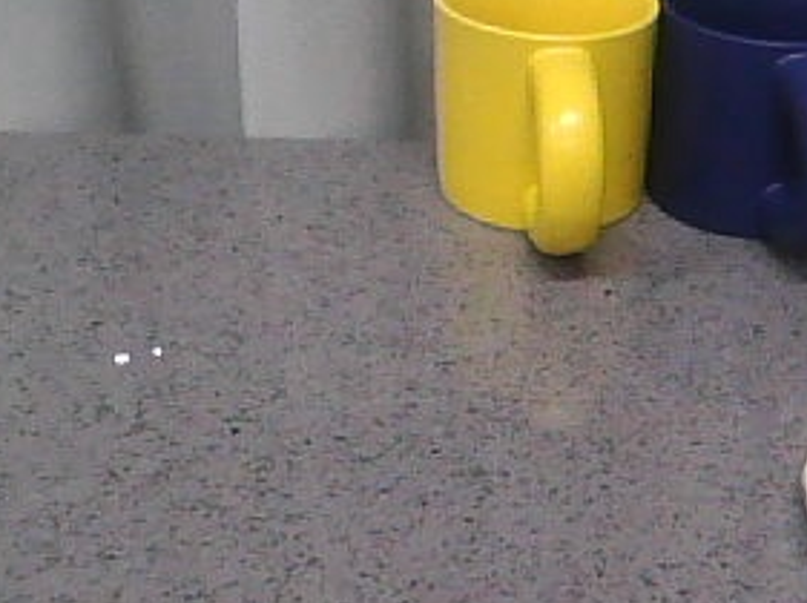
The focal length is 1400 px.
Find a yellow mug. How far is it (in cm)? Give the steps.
Pixel: (538, 41)
Edge pixels: (437, 109), (647, 109)
Size in the image = 647 - 437 = 210 px
True size ≈ 8.3 cm
Distance from the camera = focal length × true size / size in the image = 1400 × 8.3 / 210 = 55.3 cm
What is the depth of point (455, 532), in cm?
40.9
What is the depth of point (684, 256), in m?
0.556
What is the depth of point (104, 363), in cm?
47.3
